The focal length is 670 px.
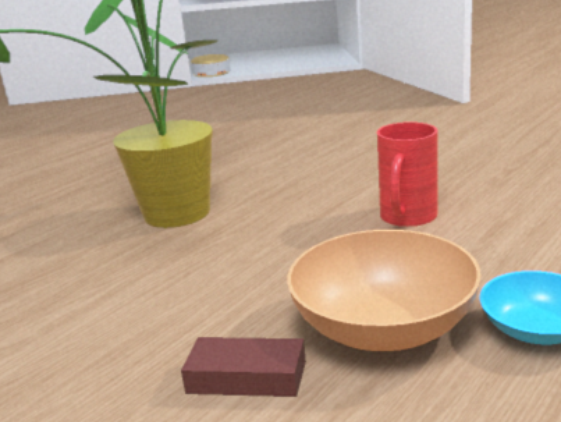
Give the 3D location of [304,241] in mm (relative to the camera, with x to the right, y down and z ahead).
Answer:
(27, 34, 749)

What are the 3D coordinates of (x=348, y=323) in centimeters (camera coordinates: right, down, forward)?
(5.1, 8.5, 50.1)

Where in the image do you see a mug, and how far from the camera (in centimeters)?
[409, 173], 73.1 centimeters

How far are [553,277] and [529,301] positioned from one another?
3.0 centimetres

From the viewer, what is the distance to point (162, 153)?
76.3 centimetres

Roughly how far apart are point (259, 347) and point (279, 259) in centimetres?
19.0

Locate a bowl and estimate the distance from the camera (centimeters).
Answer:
(384, 287), 62.7 centimeters

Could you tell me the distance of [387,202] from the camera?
0.759 metres

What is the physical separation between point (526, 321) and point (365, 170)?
411 millimetres

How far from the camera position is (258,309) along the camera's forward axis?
2.065 ft

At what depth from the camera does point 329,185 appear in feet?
2.926

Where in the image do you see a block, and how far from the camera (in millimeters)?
[244,366], 515 millimeters

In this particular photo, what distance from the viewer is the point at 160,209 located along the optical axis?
0.804 meters

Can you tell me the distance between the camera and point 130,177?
80.1 cm

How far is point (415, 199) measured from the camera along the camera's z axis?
0.743 metres

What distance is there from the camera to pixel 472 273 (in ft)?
1.851

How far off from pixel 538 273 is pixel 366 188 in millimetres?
320
